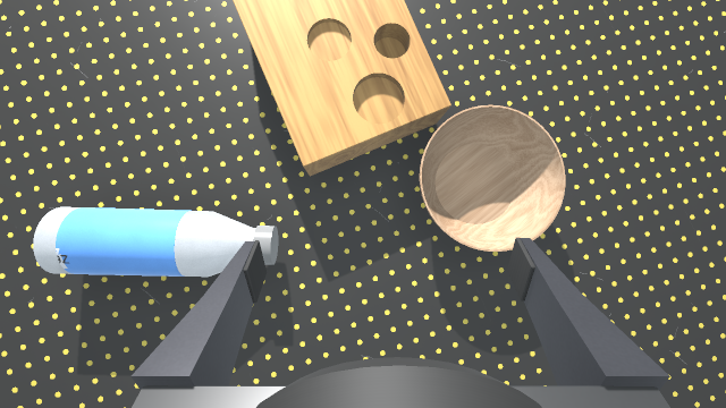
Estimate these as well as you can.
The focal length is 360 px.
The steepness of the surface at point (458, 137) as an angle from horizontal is 53 degrees.
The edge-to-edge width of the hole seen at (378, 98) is 0.039 m.
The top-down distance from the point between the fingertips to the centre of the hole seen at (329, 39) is 0.154 m.
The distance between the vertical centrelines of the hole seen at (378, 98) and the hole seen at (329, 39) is 0.058 m.
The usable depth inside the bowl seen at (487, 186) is 0.039 m.
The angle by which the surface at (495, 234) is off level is 56 degrees.
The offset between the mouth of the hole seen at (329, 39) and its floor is 0.005 m.
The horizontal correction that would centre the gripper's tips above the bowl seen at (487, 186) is 0.108 m.
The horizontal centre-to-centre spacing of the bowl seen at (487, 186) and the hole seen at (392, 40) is 0.129 m.
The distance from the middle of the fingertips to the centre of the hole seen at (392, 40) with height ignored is 0.153 m.
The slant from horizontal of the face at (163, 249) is 9 degrees.
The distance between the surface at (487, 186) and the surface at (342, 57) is 0.161 m.
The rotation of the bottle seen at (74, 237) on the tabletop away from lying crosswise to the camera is 2 degrees.
